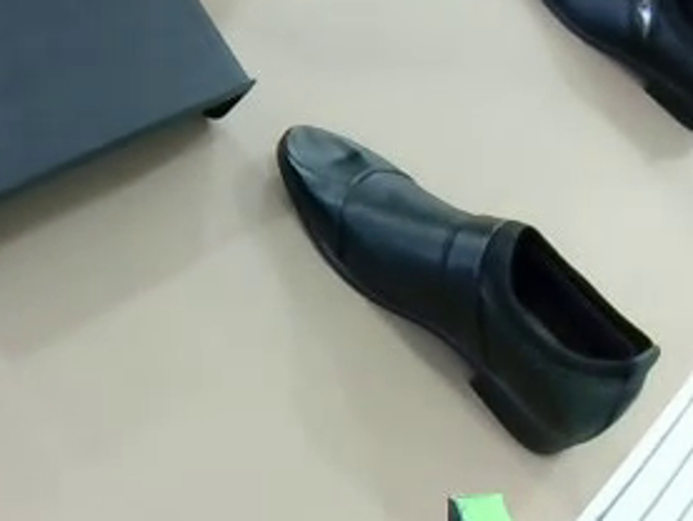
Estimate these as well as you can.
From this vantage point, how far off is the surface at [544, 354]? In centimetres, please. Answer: The camera is 50.5 centimeters from the surface at [544, 354].
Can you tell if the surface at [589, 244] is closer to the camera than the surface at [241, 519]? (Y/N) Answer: N
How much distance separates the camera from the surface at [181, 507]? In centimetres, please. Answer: Approximately 45.9 centimeters.
